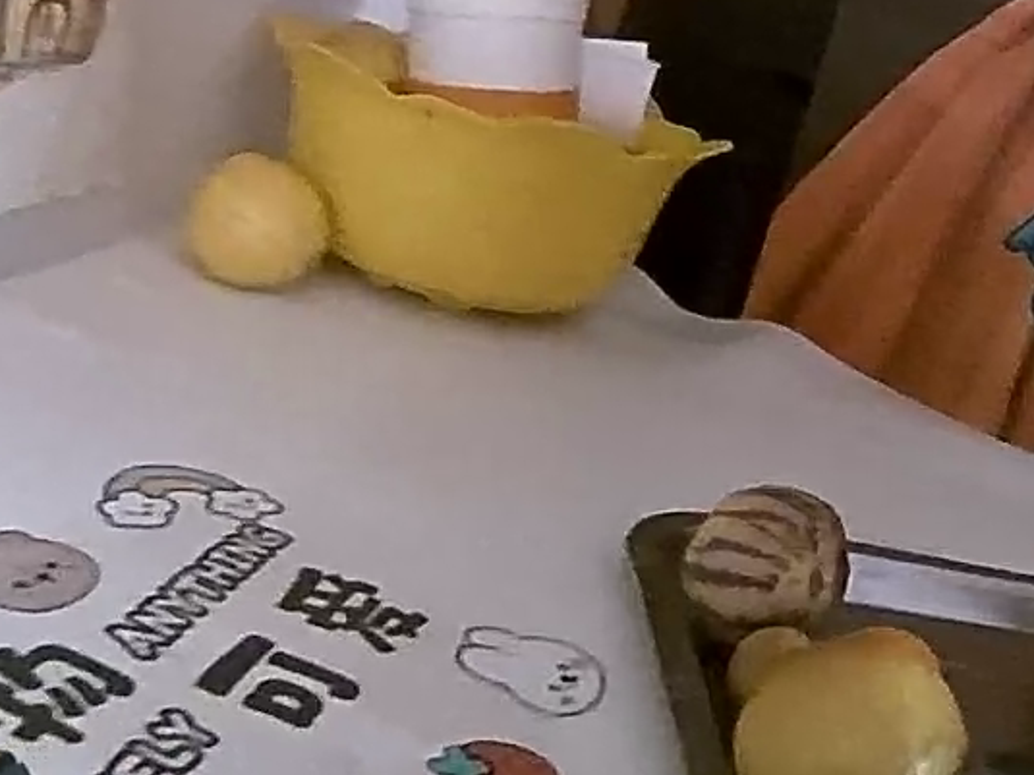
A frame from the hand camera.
* **required jaw opening for the yellow-green fruit at (254, 225):** 0.060 meters
* **real distance the tray at (994, 627) to the yellow-green fruit at (254, 225):** 0.333 meters
